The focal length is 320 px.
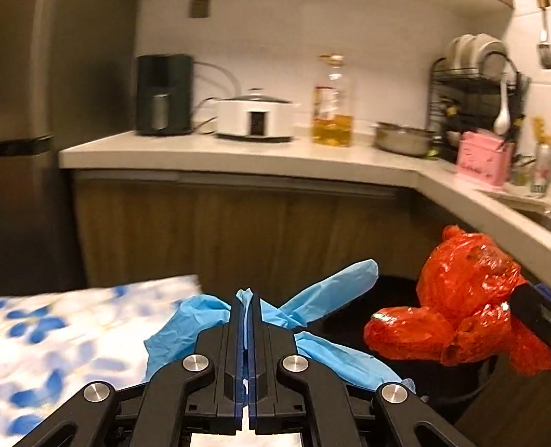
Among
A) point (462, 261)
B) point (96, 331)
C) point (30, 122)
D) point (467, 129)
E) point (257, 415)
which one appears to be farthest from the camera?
point (467, 129)

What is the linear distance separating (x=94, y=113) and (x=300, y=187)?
0.709m

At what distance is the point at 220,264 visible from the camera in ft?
2.851

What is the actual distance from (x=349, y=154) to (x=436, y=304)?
0.800m

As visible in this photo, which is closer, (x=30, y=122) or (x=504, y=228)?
(x=504, y=228)

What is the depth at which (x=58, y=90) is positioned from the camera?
25.35 inches

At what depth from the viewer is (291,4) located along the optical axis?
43.03 inches

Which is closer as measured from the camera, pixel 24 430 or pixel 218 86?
pixel 24 430

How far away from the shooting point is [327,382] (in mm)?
72

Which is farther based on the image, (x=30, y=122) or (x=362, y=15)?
(x=362, y=15)

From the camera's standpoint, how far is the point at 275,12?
1102 mm

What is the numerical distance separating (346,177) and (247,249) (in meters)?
0.327

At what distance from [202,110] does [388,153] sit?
72.4 cm

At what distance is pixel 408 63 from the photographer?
1199mm

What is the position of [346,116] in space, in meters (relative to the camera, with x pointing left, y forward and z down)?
(-0.258, 1.069, -0.380)

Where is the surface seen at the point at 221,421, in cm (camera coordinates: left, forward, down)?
(1.2, 6.4, 4.8)

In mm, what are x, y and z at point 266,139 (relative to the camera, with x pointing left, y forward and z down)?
(27, 1012, -274)

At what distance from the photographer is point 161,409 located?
2.30 inches

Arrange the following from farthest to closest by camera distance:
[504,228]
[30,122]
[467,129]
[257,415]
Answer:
[467,129], [30,122], [504,228], [257,415]

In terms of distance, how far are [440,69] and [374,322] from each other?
144.1 cm

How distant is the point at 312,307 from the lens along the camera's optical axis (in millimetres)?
137

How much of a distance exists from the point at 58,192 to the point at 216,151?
0.456 meters

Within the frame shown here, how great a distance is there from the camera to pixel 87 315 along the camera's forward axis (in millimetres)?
371
